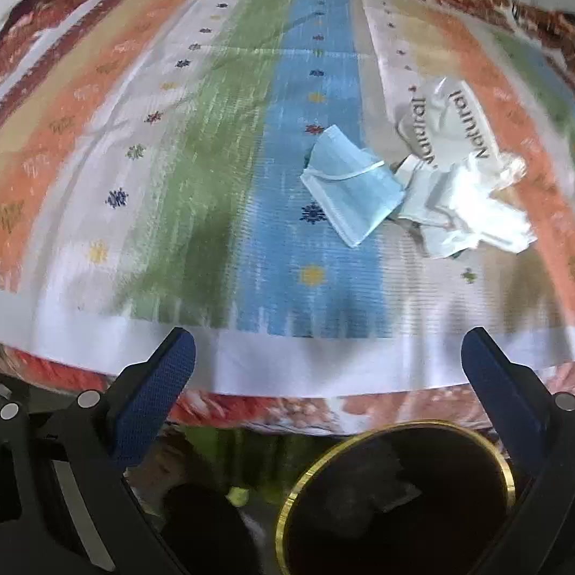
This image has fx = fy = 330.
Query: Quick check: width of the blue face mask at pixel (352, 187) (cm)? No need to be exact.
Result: 9 cm
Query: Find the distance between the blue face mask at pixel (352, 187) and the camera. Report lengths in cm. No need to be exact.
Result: The depth is 27 cm.
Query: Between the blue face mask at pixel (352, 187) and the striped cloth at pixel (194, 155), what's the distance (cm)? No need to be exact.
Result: approx 17 cm
